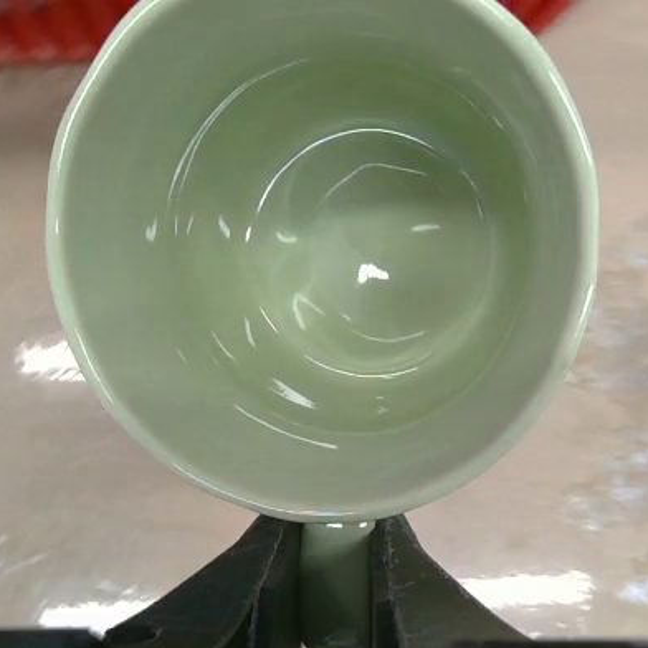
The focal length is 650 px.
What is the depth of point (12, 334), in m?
0.281
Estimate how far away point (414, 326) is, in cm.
15.1
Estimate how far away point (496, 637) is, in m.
0.072
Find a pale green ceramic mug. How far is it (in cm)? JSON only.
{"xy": [323, 219], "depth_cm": 14.9}
